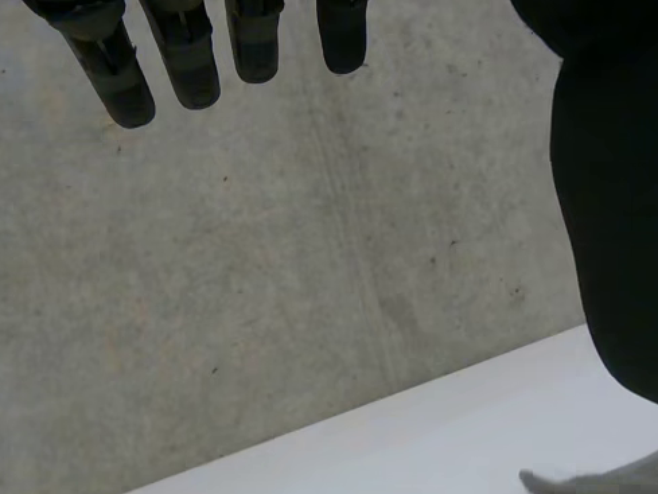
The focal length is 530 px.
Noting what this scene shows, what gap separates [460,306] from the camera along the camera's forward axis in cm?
70.6

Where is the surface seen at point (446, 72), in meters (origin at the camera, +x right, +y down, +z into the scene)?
(0.163, -0.242, 0.735)

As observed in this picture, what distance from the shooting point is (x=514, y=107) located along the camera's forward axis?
756mm

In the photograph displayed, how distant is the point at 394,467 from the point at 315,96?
18.08 inches

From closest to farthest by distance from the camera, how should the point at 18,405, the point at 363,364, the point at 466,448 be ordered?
the point at 466,448 → the point at 18,405 → the point at 363,364

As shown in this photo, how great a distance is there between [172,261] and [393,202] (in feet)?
0.938

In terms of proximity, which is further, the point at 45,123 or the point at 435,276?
the point at 435,276

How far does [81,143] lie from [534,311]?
619 mm

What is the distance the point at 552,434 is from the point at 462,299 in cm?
30.1

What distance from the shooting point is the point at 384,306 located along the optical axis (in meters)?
0.680

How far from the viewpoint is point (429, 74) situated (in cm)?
72.8

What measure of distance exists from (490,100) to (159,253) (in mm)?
493

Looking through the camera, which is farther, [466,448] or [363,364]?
[363,364]

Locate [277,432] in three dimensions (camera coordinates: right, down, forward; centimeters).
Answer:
(-6.1, 22.5, 63.2)

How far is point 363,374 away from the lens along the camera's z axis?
2.181ft

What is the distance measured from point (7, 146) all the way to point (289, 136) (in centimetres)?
31.1

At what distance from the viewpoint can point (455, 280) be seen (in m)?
0.708

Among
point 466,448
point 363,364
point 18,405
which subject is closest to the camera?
point 466,448

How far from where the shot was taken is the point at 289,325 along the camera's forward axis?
64.9 cm

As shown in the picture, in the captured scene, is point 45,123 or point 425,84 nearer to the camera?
point 45,123

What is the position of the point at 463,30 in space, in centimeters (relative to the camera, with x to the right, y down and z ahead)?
(19.0, -30.5, 74.7)

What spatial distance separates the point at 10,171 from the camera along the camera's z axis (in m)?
0.596

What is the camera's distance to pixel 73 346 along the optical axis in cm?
59.2
